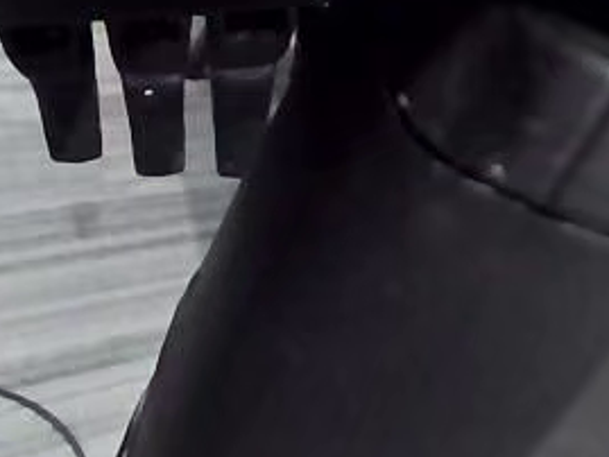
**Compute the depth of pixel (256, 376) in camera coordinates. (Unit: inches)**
about 3.1 inches

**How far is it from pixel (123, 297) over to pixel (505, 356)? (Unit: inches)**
about 25.8 inches

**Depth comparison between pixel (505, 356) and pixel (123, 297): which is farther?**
pixel (123, 297)

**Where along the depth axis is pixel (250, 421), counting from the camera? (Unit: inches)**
about 3.2 inches

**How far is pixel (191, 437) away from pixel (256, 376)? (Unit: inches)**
about 0.6 inches

